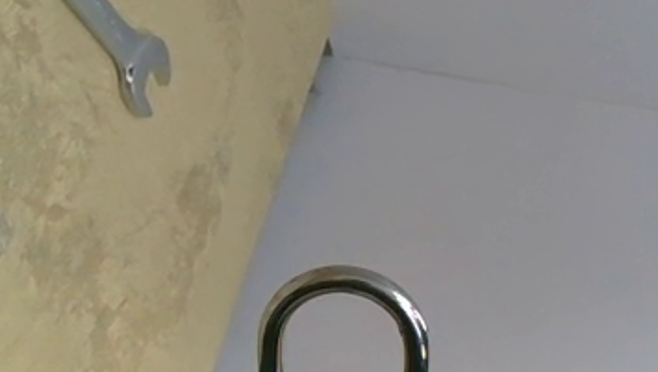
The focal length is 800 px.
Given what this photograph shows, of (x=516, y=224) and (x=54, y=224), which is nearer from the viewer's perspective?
(x=54, y=224)

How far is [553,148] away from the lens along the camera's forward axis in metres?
0.829

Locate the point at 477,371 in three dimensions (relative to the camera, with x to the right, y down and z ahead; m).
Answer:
(0.138, 0.172, 0.720)

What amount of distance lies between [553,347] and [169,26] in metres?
0.441

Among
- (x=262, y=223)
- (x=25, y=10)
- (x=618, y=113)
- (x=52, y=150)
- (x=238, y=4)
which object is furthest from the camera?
(x=618, y=113)

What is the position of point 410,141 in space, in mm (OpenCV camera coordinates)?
(88, -46, 858)

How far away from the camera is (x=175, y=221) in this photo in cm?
58.5

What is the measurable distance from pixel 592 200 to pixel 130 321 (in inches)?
18.82

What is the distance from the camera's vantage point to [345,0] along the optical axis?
0.839 meters

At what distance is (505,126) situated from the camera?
852 mm

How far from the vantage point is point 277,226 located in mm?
827

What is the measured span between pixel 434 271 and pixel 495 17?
0.256m

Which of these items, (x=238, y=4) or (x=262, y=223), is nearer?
(x=238, y=4)

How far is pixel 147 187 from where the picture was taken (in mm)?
536

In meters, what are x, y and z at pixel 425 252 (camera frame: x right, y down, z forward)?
(0.097, 0.067, 0.789)

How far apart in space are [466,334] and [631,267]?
175 mm

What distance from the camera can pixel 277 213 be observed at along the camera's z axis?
835 millimetres

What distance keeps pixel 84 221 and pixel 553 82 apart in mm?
554

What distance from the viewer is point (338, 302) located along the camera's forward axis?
30.48 inches

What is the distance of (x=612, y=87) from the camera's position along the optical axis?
83.0 cm

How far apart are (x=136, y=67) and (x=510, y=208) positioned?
441 mm

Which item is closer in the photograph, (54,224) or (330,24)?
(54,224)

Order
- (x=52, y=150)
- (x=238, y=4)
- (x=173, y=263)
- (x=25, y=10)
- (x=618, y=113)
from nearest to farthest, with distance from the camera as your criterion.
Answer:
(x=25, y=10) → (x=52, y=150) → (x=173, y=263) → (x=238, y=4) → (x=618, y=113)
